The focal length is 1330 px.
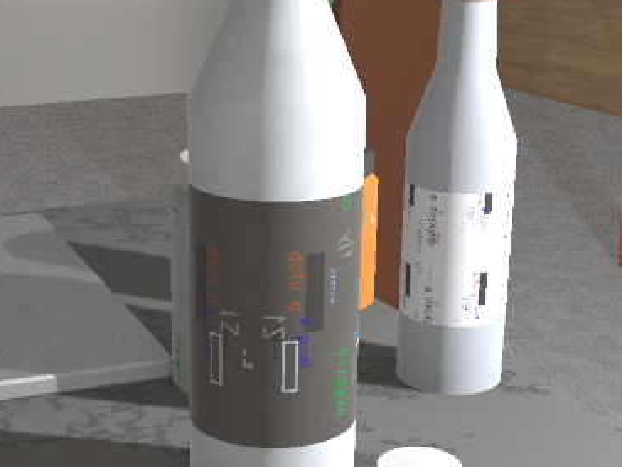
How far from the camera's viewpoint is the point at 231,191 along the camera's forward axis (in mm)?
544

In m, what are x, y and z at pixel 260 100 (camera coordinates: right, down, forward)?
(-0.020, -0.053, 0.532)

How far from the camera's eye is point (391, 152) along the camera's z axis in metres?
2.463

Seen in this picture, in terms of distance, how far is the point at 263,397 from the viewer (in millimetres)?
565

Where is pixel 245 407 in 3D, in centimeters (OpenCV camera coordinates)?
(-2.8, 7.4, 56.8)

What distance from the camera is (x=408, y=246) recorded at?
0.729 m

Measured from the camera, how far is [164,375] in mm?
747

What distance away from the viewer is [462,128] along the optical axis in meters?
0.697

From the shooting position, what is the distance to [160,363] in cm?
74.4

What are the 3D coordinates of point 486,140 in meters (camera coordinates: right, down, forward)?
(0.092, -0.049, 0.699)

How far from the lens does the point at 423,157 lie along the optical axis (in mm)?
707

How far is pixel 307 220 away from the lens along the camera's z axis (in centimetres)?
54.6
